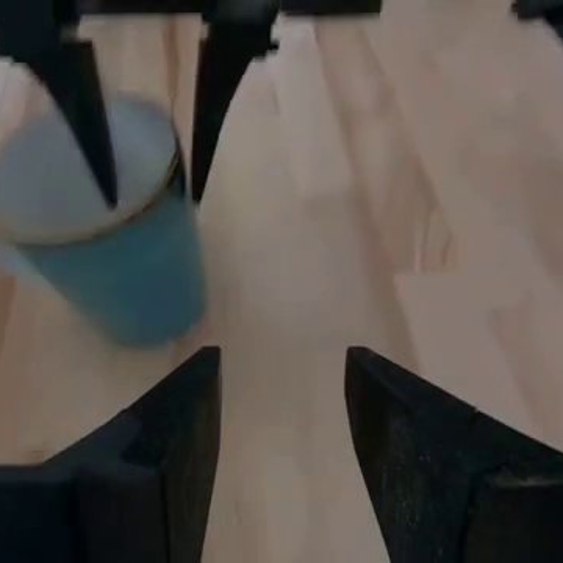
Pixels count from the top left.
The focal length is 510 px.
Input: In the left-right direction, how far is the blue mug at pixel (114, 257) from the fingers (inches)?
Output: Left: 2.7 inches
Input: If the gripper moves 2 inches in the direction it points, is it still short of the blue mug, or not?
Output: Yep
